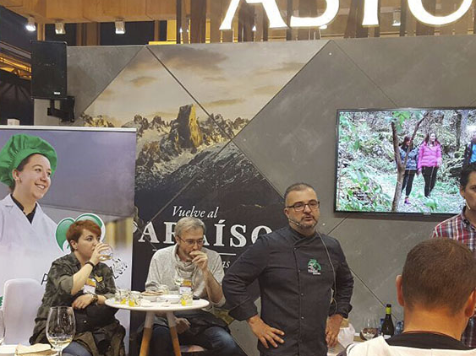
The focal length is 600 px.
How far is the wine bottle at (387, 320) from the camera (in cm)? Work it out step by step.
Edges: (388, 303), (388, 337)
True size ≈ 23.3 cm
Size in the image = 337 - 303 = 34 px
Distance from the camera = focal length * true size / size in the image = 600 * 23.3 / 34 = 411.2 cm
